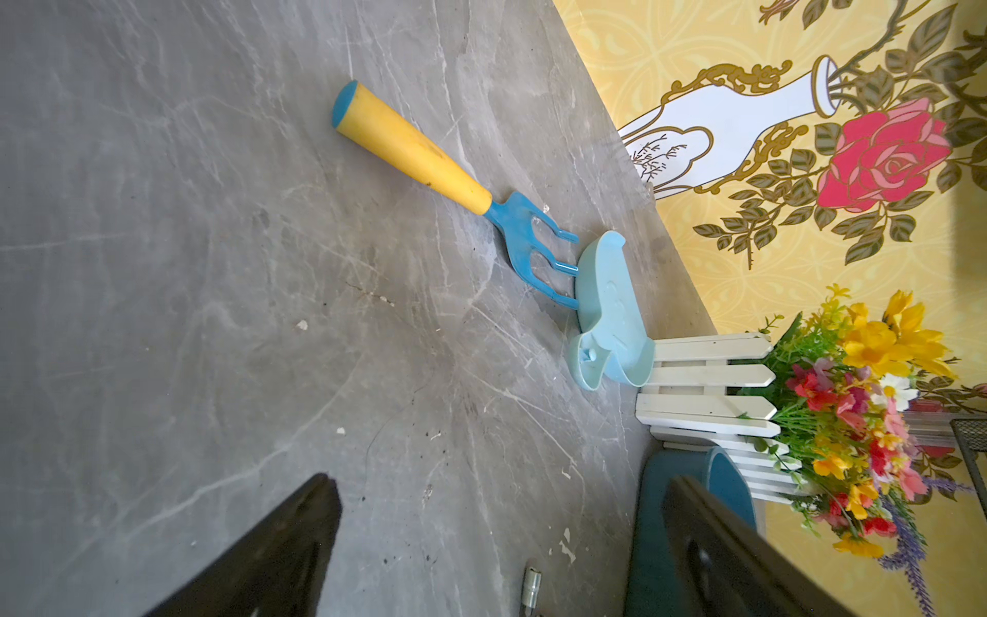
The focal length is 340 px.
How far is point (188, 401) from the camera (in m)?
0.13
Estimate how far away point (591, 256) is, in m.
0.32
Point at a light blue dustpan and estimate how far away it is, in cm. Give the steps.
Position in the image: (615, 320)
Endpoints: (610, 231), (610, 378)
Span in pixels = 378 - 231 = 147 px
True span ≈ 14.2 cm
Depth = focal length * true span / span in pixels = 340 * 14.2 / 147 = 32.8 cm
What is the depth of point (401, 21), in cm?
22.9
